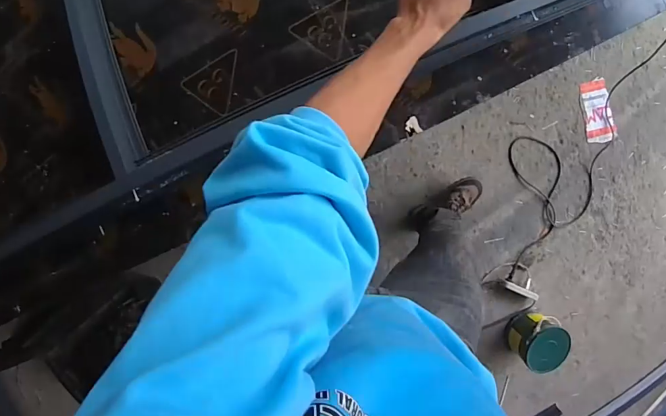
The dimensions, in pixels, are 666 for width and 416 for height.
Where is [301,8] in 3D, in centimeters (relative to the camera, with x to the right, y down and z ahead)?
(-4.6, -26.7, 51.3)

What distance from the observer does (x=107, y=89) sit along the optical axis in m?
0.50

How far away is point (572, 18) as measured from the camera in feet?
1.67

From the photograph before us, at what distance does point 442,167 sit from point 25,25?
1188 mm

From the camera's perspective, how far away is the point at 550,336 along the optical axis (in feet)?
3.67

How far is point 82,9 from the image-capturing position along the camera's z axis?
0.48 m

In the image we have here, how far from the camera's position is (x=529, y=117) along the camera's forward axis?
1.26 meters

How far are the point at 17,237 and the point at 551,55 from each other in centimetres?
92.2

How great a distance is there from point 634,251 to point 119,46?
1.75 meters

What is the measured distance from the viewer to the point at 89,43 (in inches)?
18.86

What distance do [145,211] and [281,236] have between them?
15.97 inches

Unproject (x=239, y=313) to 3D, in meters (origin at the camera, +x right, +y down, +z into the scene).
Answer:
(-0.042, 0.048, 0.180)

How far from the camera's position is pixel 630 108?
49.37 inches

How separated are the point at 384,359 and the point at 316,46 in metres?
0.40

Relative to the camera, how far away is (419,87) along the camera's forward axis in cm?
52.7

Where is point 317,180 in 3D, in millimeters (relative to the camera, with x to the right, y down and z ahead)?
(-9, -16, 247)

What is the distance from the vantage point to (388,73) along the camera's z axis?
1.101 ft

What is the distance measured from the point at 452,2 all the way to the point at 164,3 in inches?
15.79
